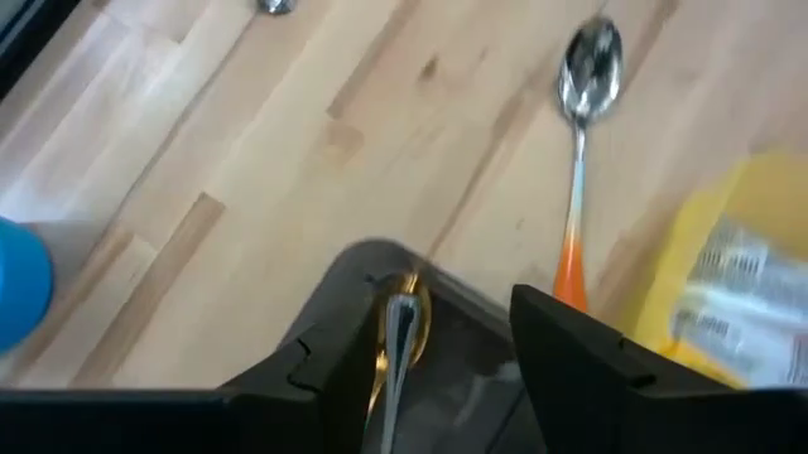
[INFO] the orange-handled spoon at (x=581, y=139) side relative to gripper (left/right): right
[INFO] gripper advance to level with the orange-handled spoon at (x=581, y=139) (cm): 19
